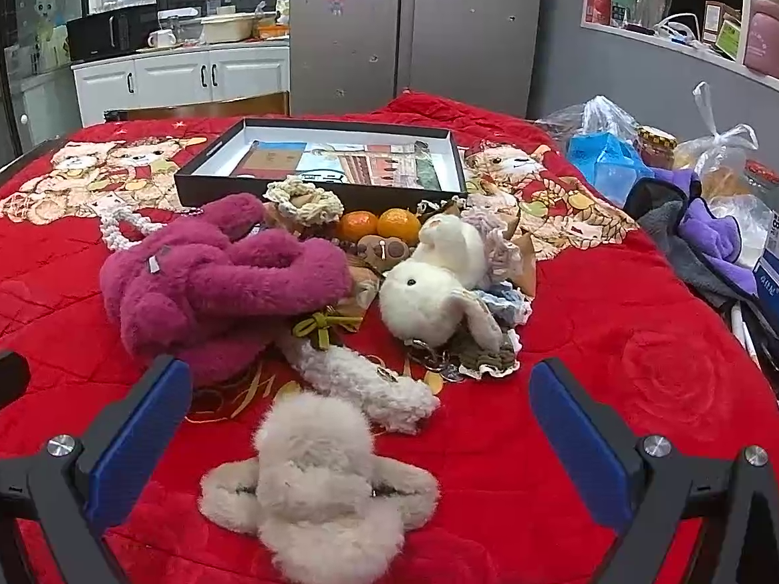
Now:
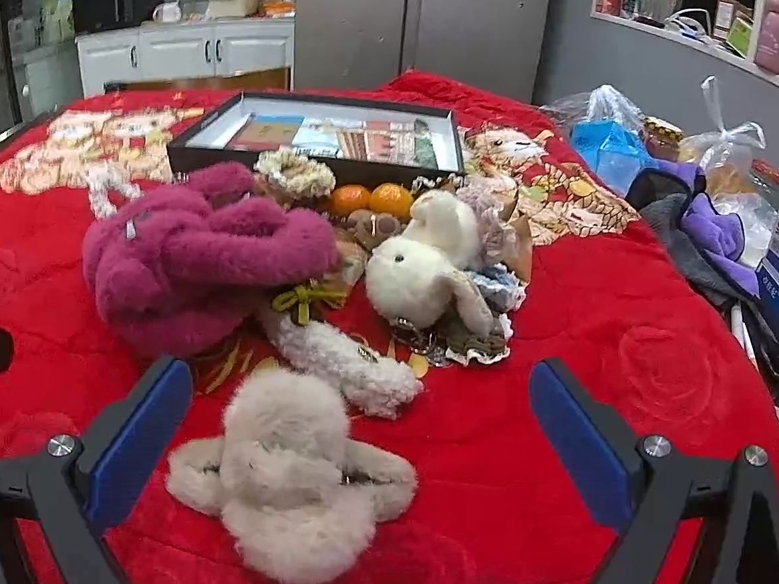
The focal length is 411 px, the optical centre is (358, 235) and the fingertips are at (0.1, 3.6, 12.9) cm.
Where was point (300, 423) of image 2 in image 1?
[330, 442]
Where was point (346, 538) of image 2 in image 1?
[379, 546]
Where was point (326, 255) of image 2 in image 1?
[341, 282]
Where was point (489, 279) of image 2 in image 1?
[496, 297]
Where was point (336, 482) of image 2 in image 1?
[367, 496]
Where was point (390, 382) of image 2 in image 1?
[410, 400]
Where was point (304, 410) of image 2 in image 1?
[330, 430]
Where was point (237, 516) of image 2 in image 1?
[274, 533]
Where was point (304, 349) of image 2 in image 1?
[325, 372]
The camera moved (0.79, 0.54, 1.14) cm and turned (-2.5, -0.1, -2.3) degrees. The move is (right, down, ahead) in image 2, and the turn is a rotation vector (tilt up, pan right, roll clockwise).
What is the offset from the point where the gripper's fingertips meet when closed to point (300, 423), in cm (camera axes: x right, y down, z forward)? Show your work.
In image 1: (330, 442)
Lens distortion: large, but it mostly cancels out here
Corrected for the turn = (330, 442) rotated by (2.5, 0.1, 2.3) degrees = (324, 419)
Parallax in x = 324 - 300 = 24 px
Pixels from centre = 324 - 358 = -34 px
Depth = (focal length * move right - pixels from centre * move ahead) / parallax = (411 * 0.79 - (-34) * 1.14) / 24 = (324.69 - (-38.76)) / 24 = 363.45 / 24 = 15.1 cm
Right of the camera ≈ -2.3 cm
Down from the camera ≈ 7.5 cm
From the fingertips = (right, down, depth) - fingertips = (-2.3, 7.5, 15.1) - (0.1, 3.6, 12.9) = (-2.4, 3.9, 2.2) cm
Between the fingers? no
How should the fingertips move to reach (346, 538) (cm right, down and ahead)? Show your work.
In image 1: (379, 546)
Lens distortion: too large to triangulate
Depth ≈ 11.7 cm
Right of the camera ≈ -0.4 cm
Down from the camera ≈ 10.7 cm
From the fingertips = (right, down, depth) - fingertips = (-0.4, 10.7, 11.7) - (0.1, 3.6, 12.9) = (-0.5, 7.1, -1.2) cm
Between the fingers? no
